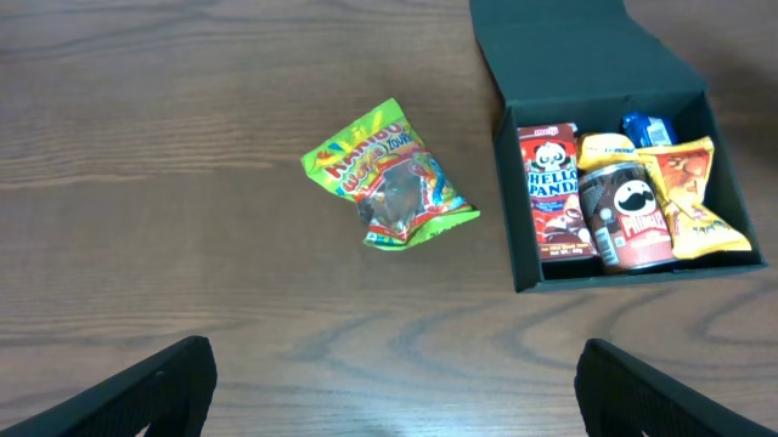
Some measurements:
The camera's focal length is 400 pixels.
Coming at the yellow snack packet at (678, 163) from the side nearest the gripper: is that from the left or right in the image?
left
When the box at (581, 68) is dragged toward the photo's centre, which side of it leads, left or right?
left
